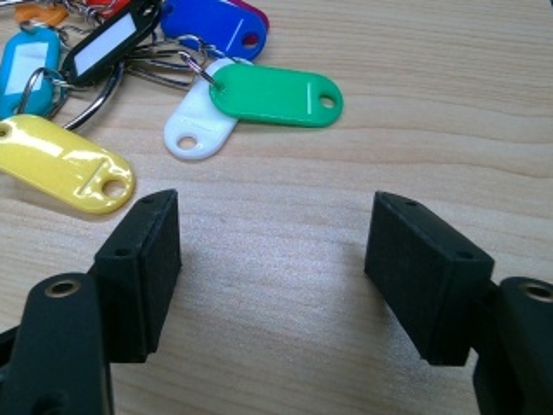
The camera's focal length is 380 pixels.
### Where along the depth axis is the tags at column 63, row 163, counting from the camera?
11.0 cm

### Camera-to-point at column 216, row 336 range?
9.9 cm

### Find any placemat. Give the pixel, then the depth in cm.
not in the image

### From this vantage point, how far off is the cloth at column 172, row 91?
not in this picture

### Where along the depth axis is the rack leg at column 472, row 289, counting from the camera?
no rack leg in this image

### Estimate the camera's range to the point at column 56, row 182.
10.9 cm

